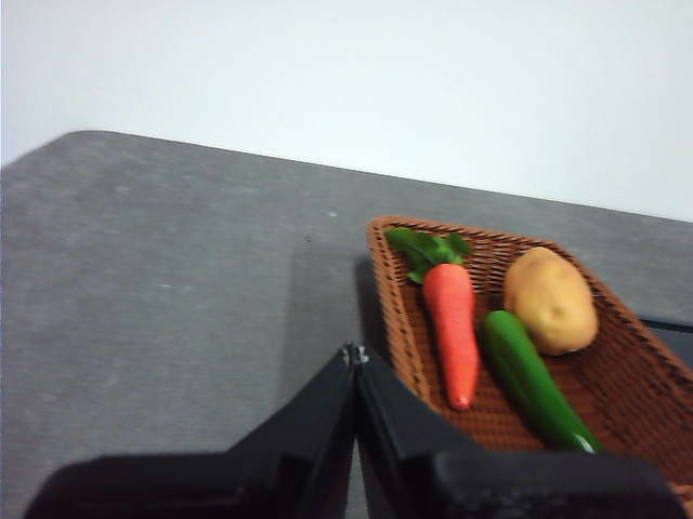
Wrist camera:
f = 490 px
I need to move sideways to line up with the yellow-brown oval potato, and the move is 5.7in right.
